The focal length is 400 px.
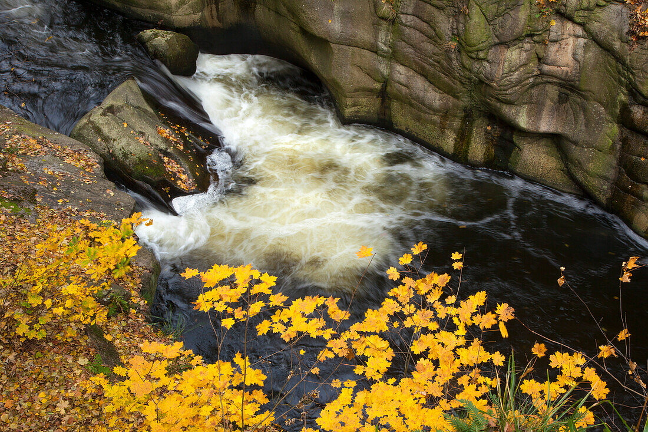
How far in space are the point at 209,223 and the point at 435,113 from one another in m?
4.86

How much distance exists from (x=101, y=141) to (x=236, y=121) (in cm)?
299

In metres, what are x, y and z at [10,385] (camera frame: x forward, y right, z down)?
(2.95, -2.30, 1.25)

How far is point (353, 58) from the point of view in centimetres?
812

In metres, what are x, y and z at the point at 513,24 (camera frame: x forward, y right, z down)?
(6.60, 3.11, -3.15)

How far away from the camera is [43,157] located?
547 centimetres

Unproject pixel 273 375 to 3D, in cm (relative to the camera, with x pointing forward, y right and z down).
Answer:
(434, -54, 172)

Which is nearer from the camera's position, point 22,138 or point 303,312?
point 303,312

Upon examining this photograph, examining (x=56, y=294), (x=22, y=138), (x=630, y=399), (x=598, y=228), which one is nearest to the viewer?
(x=56, y=294)

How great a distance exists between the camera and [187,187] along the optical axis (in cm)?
666

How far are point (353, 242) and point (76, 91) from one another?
5478 mm

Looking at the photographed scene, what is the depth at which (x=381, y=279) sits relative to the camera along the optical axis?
5.58 m

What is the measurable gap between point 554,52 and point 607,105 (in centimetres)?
120

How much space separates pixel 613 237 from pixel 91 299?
7.49 m

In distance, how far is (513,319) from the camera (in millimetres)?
5105

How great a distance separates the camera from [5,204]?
447 cm

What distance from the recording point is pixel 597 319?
5195mm

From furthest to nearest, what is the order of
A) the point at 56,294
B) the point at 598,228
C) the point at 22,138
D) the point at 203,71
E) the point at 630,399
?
the point at 203,71 > the point at 598,228 > the point at 22,138 > the point at 630,399 > the point at 56,294

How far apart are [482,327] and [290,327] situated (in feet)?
6.53

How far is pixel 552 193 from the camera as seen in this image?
7.57 metres

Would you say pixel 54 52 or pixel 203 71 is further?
pixel 203 71

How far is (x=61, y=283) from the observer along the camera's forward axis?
349cm

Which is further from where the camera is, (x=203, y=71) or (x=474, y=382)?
(x=203, y=71)
